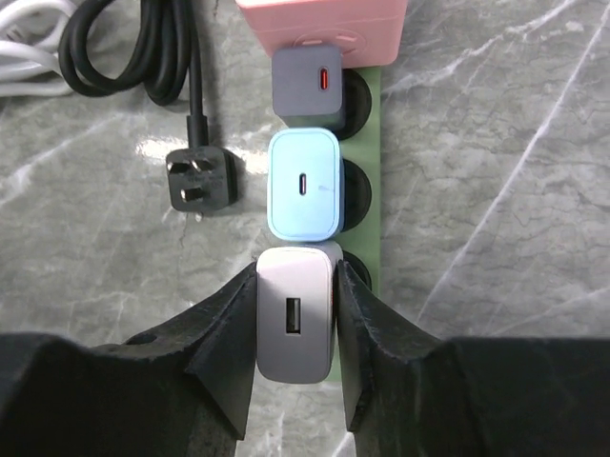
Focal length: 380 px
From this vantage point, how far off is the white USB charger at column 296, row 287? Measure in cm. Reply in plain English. The picture puts the white USB charger at column 296, row 287 at a depth of 12.9 centimeters.
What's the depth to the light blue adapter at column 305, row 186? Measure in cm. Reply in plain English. The scene depth at the light blue adapter at column 305, row 186 is 14.2 centimeters.
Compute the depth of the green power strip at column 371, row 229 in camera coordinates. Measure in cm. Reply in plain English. From the lens, the green power strip at column 371, row 229 is about 18.3 centimeters away.
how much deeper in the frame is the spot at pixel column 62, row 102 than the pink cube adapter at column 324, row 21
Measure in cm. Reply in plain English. The spot at pixel column 62, row 102 sits deeper in the scene than the pink cube adapter at column 324, row 21, by 9.9 centimeters.
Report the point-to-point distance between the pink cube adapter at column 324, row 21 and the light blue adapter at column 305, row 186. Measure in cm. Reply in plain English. A straight line from the pink cube adapter at column 324, row 21 to the light blue adapter at column 305, row 186 would be 5.9 centimeters long.
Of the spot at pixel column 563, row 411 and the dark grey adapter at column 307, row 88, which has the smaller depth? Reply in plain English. When the spot at pixel column 563, row 411 and the dark grey adapter at column 307, row 88 are compared by distance to the camera, the closer is the spot at pixel column 563, row 411.
